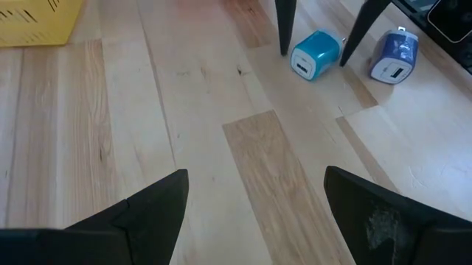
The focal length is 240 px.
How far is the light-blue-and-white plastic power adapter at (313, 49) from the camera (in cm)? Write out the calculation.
True size ~ 3.2 cm
Opposite edges: (304, 39), (328, 67)
Apparent size = sqrt((328 - 304)**2 + (67 - 39)**2) = 37 px
Distance from the camera = focal length * true size / apparent size = 240 * 3.2 / 37 = 20.8 cm
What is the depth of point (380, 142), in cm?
18.7
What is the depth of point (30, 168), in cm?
18.2
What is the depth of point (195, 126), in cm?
19.7
